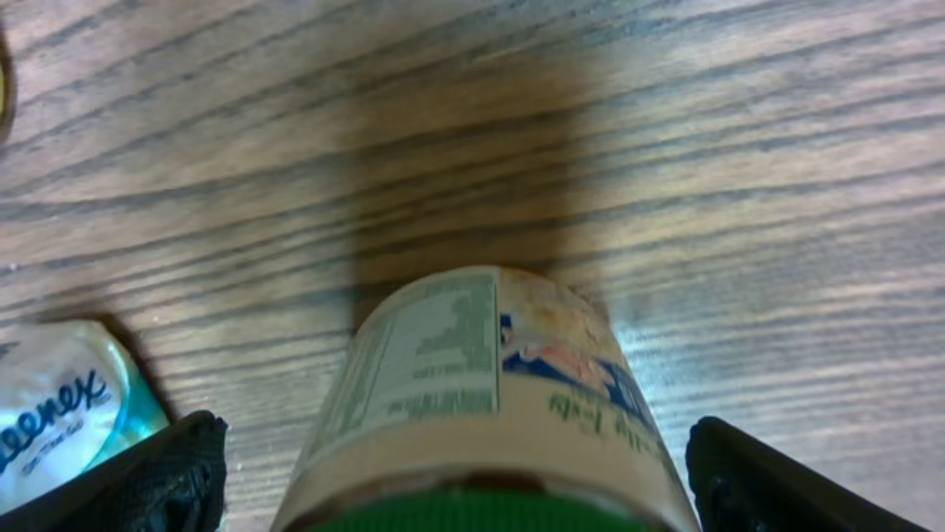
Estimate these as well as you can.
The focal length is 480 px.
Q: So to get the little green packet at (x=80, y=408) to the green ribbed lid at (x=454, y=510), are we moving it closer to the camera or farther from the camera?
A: closer
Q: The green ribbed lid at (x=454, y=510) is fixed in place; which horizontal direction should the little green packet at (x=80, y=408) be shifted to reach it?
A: right
